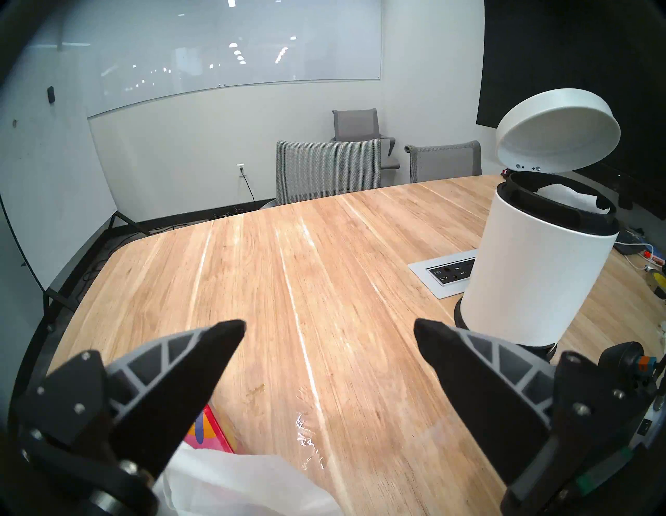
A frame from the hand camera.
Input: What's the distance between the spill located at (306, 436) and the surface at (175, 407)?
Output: 0.29 meters.
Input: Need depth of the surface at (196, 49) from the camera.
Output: 1.80 meters.
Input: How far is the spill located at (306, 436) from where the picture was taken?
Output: 0.29 meters.
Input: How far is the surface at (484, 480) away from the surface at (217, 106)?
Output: 2.74 meters.
